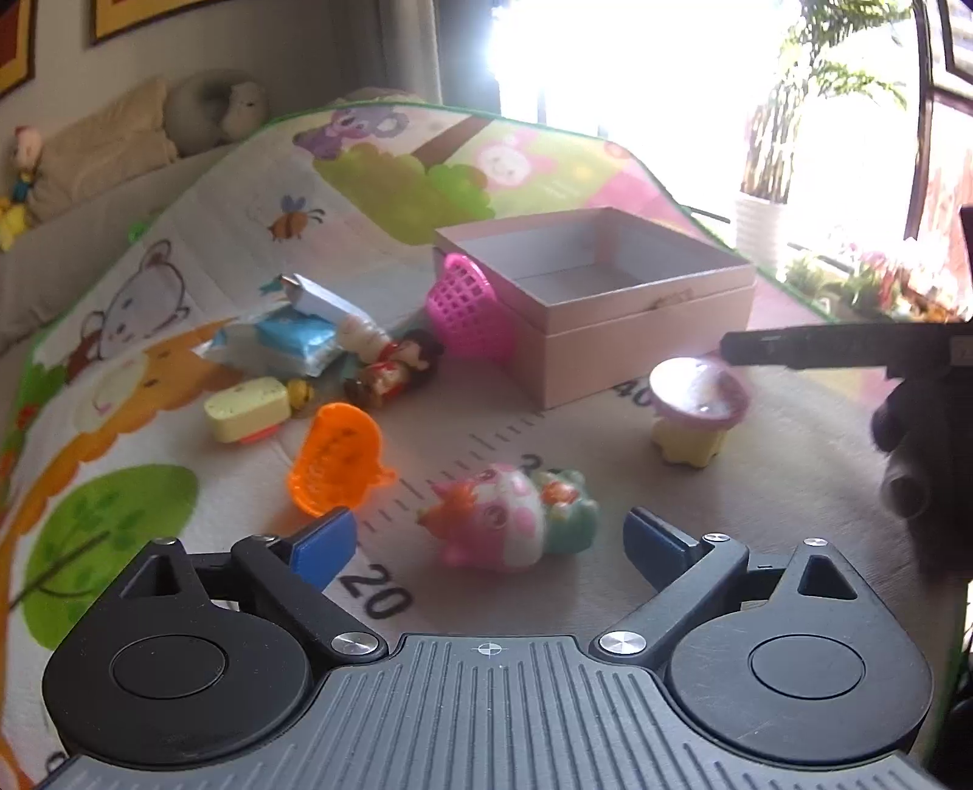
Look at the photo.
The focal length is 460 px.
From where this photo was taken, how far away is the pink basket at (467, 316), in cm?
27.5
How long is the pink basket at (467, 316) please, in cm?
6.6
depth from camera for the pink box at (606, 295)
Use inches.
10.0
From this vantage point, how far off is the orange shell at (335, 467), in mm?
225
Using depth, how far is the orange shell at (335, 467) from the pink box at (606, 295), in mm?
178
